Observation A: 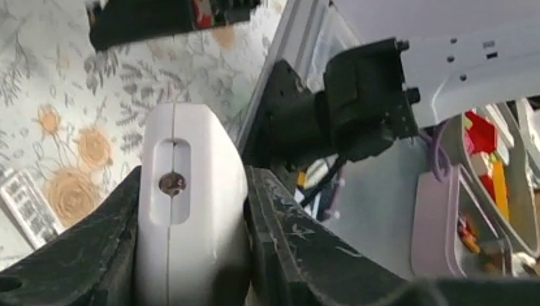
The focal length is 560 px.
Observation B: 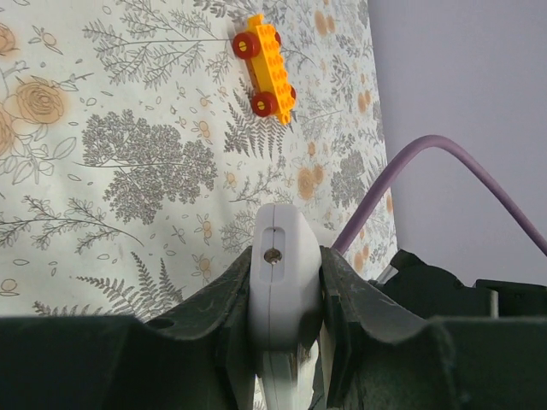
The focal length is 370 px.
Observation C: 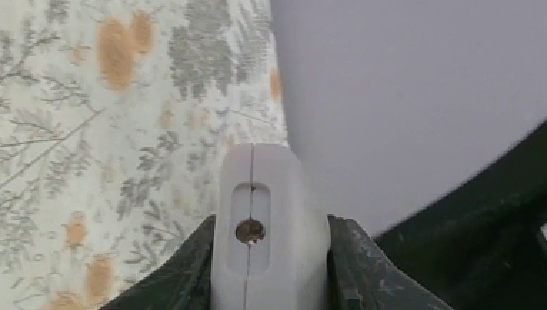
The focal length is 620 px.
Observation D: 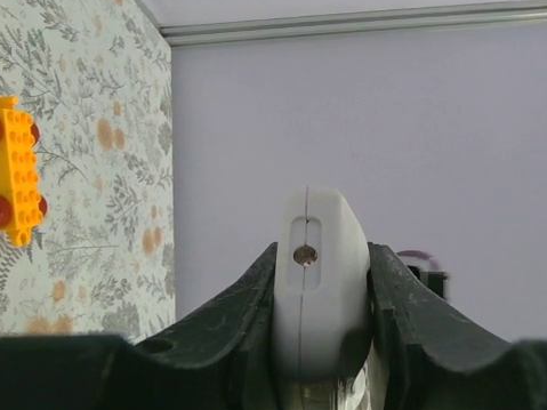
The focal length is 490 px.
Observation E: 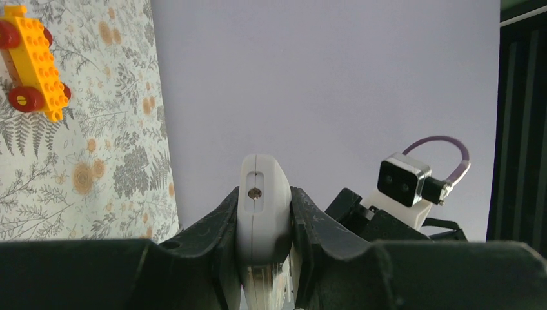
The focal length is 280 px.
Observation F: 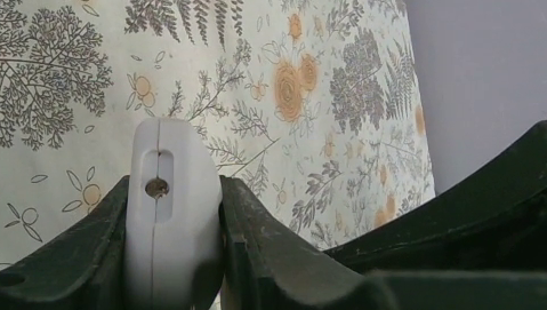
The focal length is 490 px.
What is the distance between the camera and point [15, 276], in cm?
7.1 centimeters.
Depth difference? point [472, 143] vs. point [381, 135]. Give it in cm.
17.2 centimeters.
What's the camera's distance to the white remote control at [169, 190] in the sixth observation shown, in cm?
10.2 centimeters.
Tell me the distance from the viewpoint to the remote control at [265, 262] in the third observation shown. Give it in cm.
10.2 centimeters.
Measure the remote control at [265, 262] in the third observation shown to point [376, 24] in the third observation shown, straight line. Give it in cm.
67.2 centimeters.
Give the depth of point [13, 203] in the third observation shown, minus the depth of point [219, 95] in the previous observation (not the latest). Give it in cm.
-47.4 centimeters.
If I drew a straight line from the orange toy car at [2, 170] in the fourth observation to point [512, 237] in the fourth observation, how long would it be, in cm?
73.1 centimeters.
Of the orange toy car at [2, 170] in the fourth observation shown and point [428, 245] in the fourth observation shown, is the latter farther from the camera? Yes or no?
Yes.
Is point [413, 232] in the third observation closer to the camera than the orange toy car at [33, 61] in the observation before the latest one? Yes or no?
Yes.
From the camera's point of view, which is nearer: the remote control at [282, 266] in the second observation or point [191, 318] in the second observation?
Point [191, 318] in the second observation.
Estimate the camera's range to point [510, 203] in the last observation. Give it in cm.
15.8 centimeters.
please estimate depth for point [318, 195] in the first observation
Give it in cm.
59.7 centimeters.
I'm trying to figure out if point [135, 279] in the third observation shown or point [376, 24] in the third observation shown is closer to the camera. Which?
Point [135, 279] in the third observation shown.
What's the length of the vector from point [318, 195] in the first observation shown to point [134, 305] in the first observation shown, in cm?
50.7 centimeters.
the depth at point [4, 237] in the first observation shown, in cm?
31.2 centimeters.
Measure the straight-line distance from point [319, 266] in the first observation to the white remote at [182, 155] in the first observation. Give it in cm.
3.7 centimeters.
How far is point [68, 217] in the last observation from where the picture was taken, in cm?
19.3 centimeters.
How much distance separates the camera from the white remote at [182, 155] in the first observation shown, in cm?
10.8 centimeters.
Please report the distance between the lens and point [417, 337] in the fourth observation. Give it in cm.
7.7 centimeters.
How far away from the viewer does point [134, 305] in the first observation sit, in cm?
9.5 centimeters.
